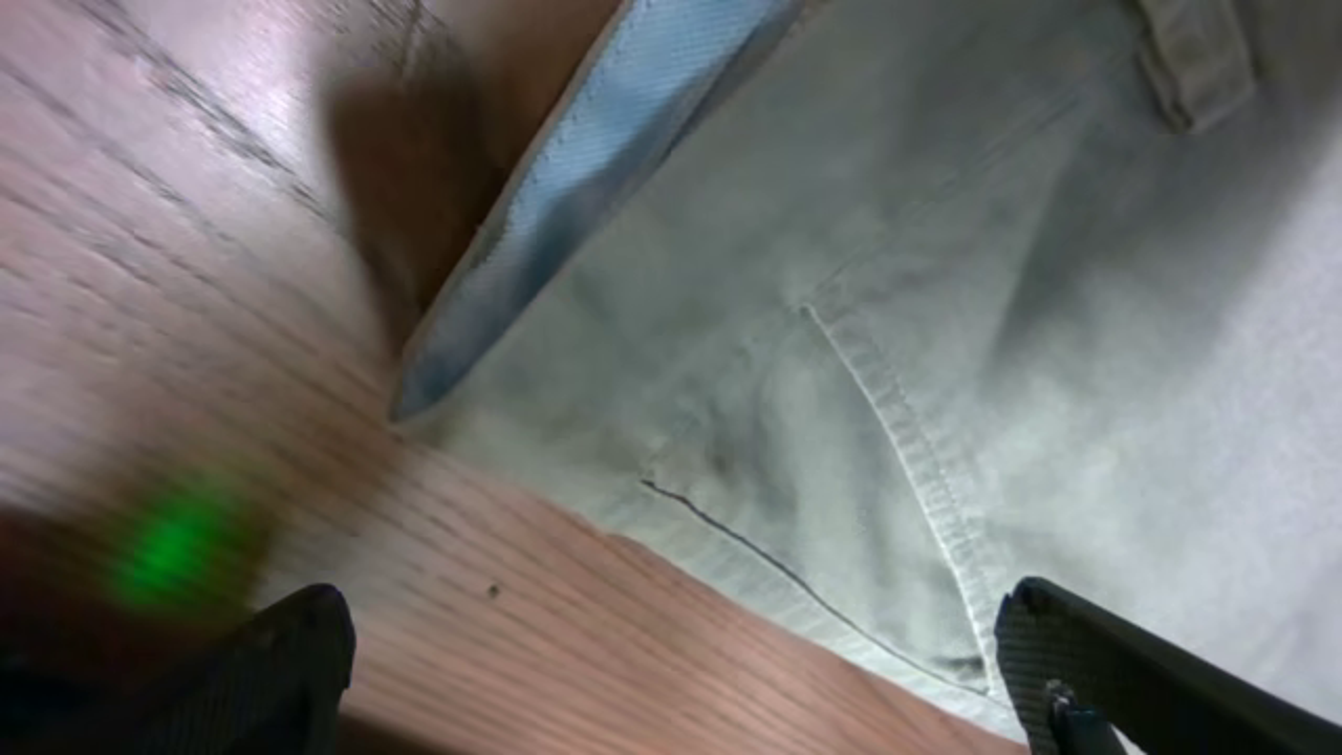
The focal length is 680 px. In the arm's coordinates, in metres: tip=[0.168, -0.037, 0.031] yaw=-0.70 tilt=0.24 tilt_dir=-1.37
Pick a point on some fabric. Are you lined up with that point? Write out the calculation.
Fabric: pixel (925, 363)
Going straight down, the gripper lands at: (638, 467)
Gap right in the image ~ 0.060 m
Gap up in the image ~ 0.007 m
Image right, in the arm's axes = (cos(yaw), sin(yaw)) = (cos(-0.70), sin(-0.70)) = (0.765, -0.644)
Image up, in the arm's axes = (-sin(yaw), cos(yaw)) = (0.644, 0.765)
Move = gap right * image right + gap up * image up = 0.060 * (0.765, -0.644) + 0.007 * (0.644, 0.765) = (0.050, -0.033) m
Target = tip + move = (0.168, -0.037) + (0.050, -0.033) = (0.218, -0.070) m
Length of the move = sqrt(0.050**2 + (-0.033)**2) = 0.060 m
Lined up (within 0.02 m)? 0.060 >= 0.02, so no
